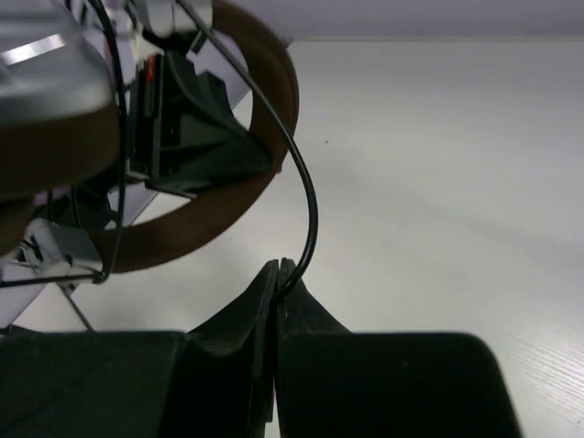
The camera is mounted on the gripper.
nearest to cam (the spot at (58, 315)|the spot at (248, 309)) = the spot at (248, 309)
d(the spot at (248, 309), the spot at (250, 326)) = 0.5 inches
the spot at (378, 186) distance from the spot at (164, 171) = 12.3 inches
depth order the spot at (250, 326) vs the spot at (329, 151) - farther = the spot at (329, 151)
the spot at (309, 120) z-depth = 24.7 inches
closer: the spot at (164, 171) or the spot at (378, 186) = the spot at (164, 171)
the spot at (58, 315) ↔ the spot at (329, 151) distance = 20.9 inches
